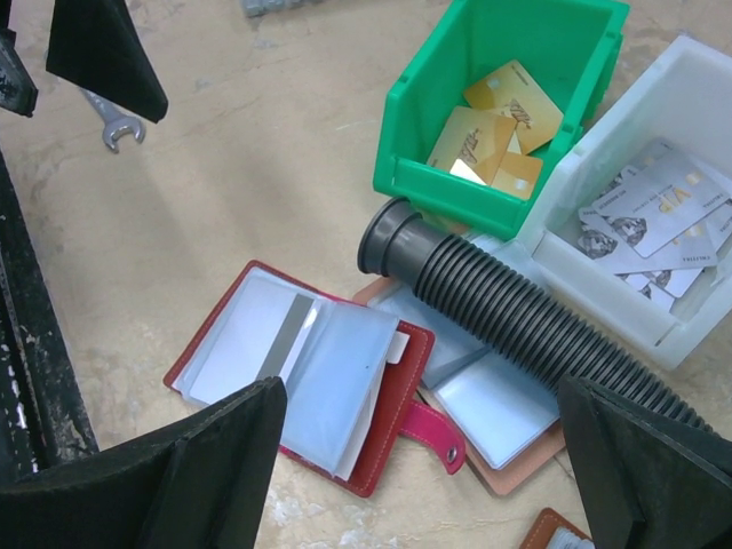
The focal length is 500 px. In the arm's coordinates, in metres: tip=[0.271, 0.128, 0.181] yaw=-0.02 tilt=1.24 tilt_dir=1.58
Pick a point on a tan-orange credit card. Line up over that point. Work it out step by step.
Tan-orange credit card: at (478, 130)
Spot straight below the gripper: (443, 478)
Offset right in the picture ≈ 0.035 m
Offset up in the picture ≈ 0.256 m
Picture right, in the arm's axes = (cos(yaw), sin(yaw)) = (cos(-0.02), sin(-0.02)) = (1.000, -0.020)
Picture up, in the arm's axes = (-sin(yaw), cos(yaw)) = (0.020, 1.000)
Move = offset right × picture right + offset up × picture up = 0.035 × (1.000, -0.020) + 0.256 × (0.020, 1.000) = (0.040, 0.255) m
Goal = tip + move = (0.271, 0.128) + (0.040, 0.255) = (0.311, 0.383) m
Distance to move = √(0.040² + 0.255²) = 0.258 m
Lined up already (within 0.02 m)? 0.258 ≥ 0.02, so no
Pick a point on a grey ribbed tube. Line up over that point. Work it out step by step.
Grey ribbed tube: at (454, 275)
Spot straight below the gripper: (443, 478)
Offset right in the picture ≈ 0.011 m
Offset up in the picture ≈ 0.100 m
Picture right, in the arm's axes = (cos(yaw), sin(yaw)) = (cos(-0.02), sin(-0.02)) = (1.000, -0.020)
Picture up, in the arm's axes = (-sin(yaw), cos(yaw)) = (0.020, 1.000)
Move = offset right × picture right + offset up × picture up = 0.011 × (1.000, -0.020) + 0.100 × (0.020, 1.000) = (0.013, 0.100) m
Goal = tip + move = (0.271, 0.128) + (0.013, 0.100) = (0.284, 0.228) m
Distance to move = √(0.013² + 0.100²) = 0.101 m
Lined up already (within 0.02 m)? 0.101 ≥ 0.02, so no
